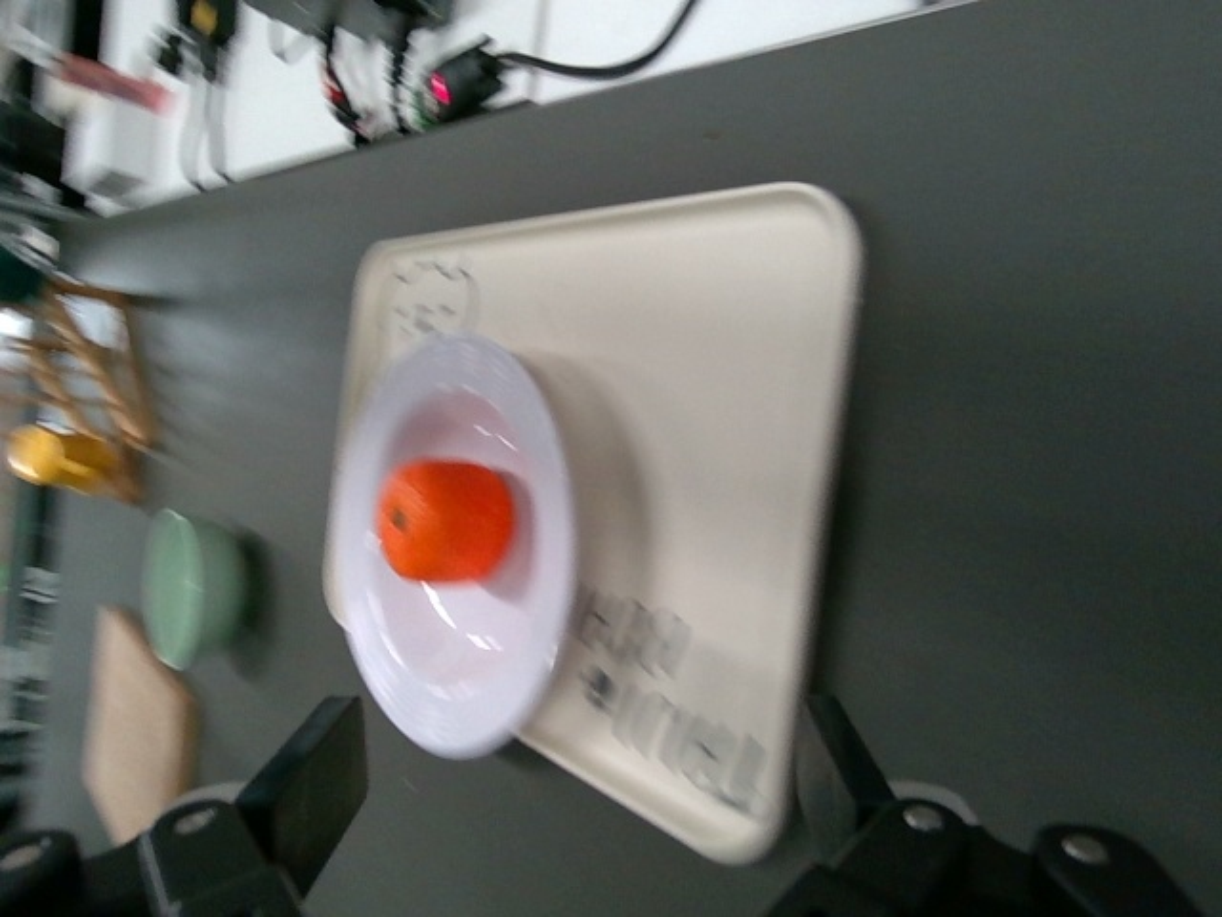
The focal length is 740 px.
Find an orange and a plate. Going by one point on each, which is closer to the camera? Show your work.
Orange: at (443, 511), depth: about 36.4 cm
Plate: at (455, 658), depth: about 40.9 cm
Compare the depths: 36.4 < 40.9
Answer: orange
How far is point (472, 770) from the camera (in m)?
0.42
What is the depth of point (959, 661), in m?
0.24
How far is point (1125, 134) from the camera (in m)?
0.22
